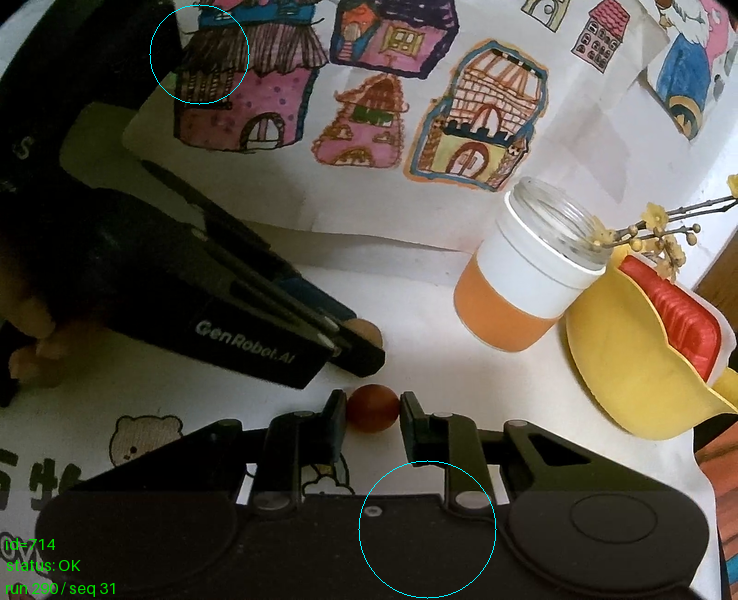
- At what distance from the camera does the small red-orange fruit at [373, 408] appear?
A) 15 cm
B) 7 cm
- A)
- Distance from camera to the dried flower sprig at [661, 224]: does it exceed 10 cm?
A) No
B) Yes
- B)
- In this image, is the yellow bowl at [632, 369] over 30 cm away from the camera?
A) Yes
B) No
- B)
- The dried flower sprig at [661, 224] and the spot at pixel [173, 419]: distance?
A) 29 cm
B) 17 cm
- A)
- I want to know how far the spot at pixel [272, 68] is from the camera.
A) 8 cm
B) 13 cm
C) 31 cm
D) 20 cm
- B)
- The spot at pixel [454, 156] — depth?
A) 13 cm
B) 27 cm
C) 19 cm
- C)
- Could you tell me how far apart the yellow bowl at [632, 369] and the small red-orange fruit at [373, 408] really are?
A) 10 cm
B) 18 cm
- B)
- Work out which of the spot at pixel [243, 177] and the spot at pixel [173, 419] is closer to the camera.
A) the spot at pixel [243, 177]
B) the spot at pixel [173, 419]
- B)
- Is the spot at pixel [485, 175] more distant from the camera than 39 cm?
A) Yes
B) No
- B)
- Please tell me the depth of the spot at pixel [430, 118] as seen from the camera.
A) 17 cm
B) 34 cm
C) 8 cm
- A)
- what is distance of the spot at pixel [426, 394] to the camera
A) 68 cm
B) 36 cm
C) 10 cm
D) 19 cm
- D)
